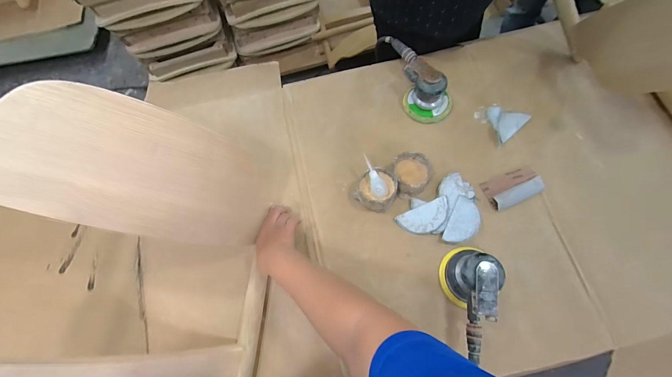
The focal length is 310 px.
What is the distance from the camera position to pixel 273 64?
913 millimetres

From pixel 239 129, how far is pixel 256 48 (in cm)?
95.5

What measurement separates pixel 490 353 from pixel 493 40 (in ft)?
2.445

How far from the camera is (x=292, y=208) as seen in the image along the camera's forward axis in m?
0.683

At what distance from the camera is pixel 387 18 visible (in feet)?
2.532

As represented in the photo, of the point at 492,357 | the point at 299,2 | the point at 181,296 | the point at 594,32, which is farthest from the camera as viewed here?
the point at 299,2

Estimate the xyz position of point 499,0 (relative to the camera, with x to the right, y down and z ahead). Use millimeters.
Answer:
(989, -1138, 1841)

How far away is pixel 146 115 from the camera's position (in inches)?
16.62

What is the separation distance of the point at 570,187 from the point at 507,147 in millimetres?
153

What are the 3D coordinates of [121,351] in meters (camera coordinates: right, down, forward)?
(-0.412, 0.314, 0.587)

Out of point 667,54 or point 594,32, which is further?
point 594,32

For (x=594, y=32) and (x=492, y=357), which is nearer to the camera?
(x=492, y=357)

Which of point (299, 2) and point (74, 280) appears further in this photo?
point (299, 2)

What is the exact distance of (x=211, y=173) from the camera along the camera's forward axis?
18.79 inches

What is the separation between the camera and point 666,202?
65.4 centimetres

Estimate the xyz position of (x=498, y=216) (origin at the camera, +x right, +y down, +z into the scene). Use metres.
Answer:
(0.345, 0.059, 0.649)

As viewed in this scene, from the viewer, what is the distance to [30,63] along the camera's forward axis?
1732 mm

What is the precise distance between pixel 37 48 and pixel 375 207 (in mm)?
2219

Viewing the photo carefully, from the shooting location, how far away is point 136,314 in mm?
615

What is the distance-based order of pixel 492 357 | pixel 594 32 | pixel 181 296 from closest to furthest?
pixel 492 357 → pixel 181 296 → pixel 594 32

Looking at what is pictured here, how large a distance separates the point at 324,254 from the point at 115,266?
0.448 m

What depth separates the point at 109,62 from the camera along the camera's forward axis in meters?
1.808

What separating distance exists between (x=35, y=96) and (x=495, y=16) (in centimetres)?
217.8
